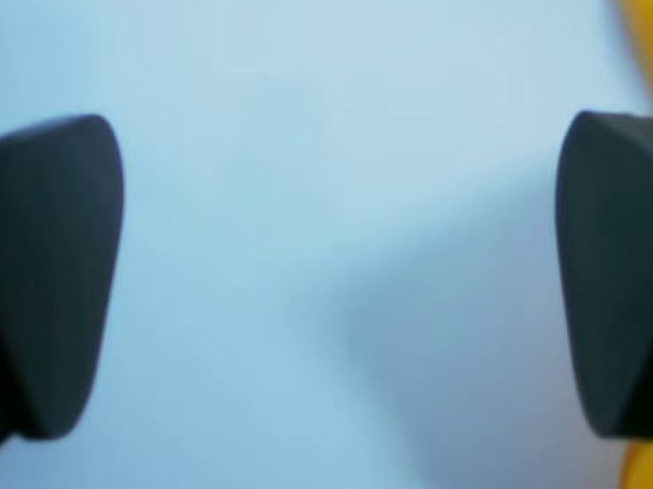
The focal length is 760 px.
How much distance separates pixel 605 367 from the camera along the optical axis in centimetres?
8.9

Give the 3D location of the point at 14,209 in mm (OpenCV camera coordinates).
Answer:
(-34, -4, 84)

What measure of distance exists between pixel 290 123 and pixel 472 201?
0.260 ft

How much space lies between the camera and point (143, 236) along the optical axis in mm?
315

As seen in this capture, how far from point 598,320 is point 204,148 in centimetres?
23.9

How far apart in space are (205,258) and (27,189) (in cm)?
21.7

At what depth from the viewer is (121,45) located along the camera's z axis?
1.090 ft

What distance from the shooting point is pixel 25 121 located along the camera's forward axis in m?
0.346

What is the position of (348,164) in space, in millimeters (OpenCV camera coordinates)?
(9, -31, 286)

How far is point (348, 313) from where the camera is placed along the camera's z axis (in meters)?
0.278

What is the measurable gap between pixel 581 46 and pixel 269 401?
171 millimetres

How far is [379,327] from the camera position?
27.3 cm

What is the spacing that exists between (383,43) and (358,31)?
0.012m

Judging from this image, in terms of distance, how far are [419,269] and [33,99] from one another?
0.647 feet

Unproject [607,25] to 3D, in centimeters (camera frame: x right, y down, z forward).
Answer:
(9.9, -7.7, 25.6)

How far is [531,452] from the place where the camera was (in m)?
0.248

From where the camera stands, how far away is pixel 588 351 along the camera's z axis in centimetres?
9.4

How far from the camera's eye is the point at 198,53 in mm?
317
